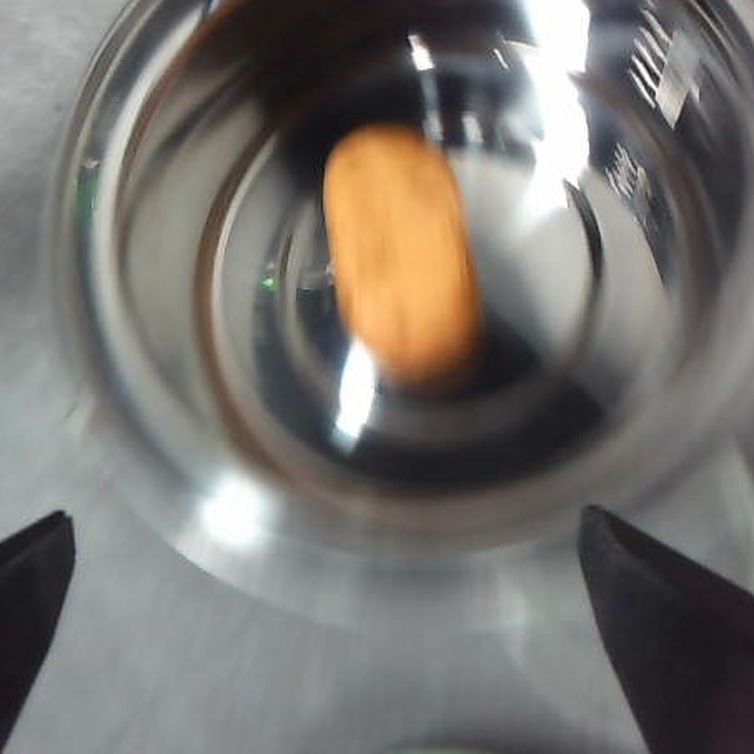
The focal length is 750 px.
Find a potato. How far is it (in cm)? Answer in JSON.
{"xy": [405, 255], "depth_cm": 25.6}
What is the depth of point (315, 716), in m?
0.32
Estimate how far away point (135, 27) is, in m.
0.26
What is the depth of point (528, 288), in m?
0.31
